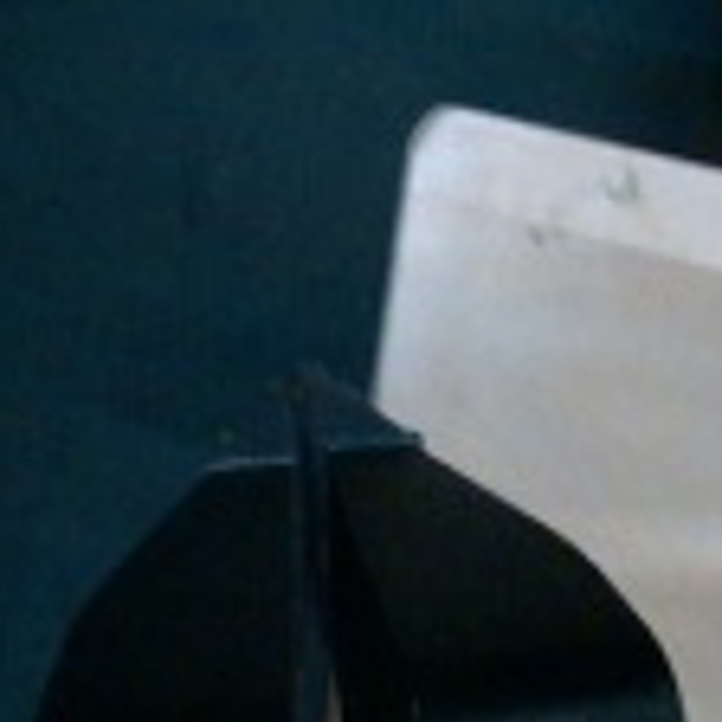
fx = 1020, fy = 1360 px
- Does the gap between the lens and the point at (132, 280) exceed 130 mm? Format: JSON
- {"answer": true}
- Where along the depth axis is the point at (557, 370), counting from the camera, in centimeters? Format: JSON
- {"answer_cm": 17.3}
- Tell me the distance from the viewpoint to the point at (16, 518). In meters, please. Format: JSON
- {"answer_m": 0.296}
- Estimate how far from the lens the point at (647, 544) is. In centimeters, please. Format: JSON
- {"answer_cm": 17.1}
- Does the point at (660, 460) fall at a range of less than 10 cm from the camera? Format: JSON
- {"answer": false}
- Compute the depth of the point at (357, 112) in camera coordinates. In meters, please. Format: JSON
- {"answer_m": 0.301}
